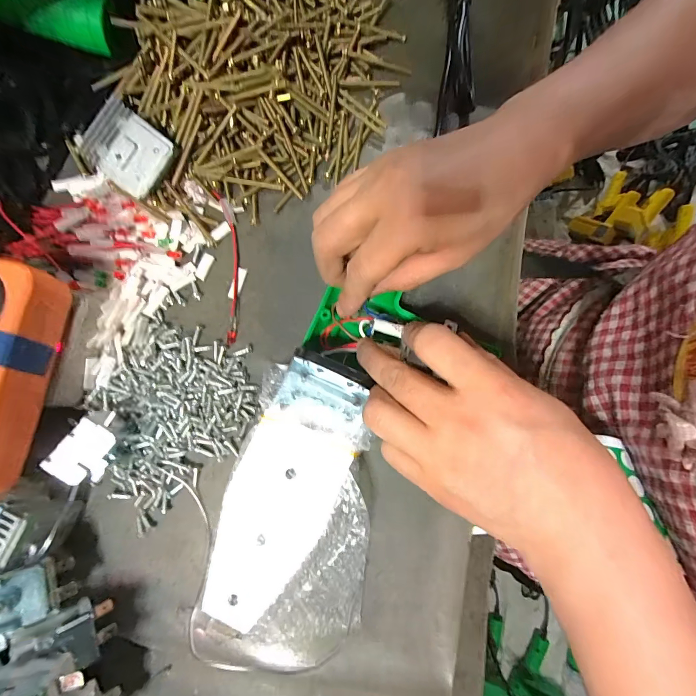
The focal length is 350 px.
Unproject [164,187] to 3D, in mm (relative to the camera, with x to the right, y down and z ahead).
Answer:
(-134, -117, 257)

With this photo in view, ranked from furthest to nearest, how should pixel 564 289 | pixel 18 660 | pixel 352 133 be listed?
pixel 564 289 > pixel 352 133 > pixel 18 660

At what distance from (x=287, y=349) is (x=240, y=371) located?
3.5cm

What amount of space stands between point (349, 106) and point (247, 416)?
9.67 inches

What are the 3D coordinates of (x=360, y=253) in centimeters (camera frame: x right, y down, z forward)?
(0.7, -5.0, 18.6)

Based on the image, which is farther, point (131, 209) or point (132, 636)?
point (131, 209)

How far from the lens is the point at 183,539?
0.753 feet

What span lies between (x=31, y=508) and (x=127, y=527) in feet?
0.178

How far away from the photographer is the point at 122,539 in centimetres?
23.0

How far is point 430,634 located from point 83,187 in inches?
15.46

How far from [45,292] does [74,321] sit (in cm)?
2.6

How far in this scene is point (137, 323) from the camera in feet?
0.796

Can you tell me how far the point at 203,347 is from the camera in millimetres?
247

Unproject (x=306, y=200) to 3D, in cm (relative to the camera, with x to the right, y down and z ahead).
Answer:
(-3.1, -11.2, 26.7)

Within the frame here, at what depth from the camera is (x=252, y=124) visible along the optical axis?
0.258m

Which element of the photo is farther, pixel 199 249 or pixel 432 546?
pixel 199 249

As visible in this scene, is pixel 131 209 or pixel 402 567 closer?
pixel 402 567

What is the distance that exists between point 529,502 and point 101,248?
0.308 m

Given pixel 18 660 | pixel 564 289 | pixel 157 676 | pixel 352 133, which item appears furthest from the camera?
pixel 564 289

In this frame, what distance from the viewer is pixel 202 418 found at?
0.236m

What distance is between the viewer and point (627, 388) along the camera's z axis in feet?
0.658

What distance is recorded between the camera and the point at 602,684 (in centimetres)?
15.0

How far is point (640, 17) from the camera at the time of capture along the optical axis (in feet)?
0.655
